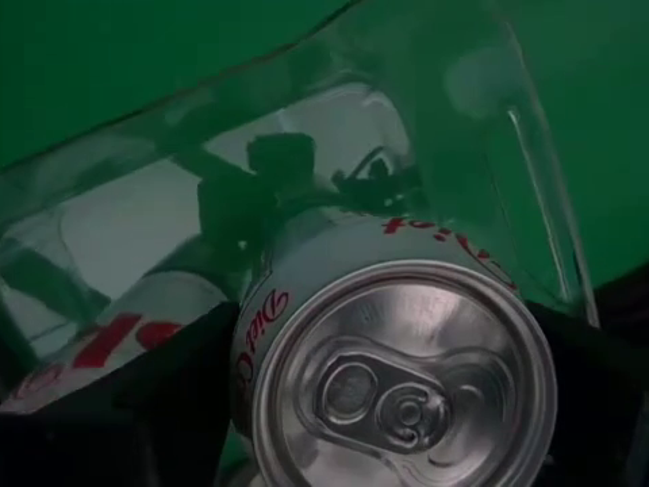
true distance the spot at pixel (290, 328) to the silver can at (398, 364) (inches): 0.8
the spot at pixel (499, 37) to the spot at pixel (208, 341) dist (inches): 9.8
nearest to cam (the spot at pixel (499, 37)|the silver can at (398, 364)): silver can at (398, 364)
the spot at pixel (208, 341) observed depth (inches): 3.2
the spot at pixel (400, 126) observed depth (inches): 10.0
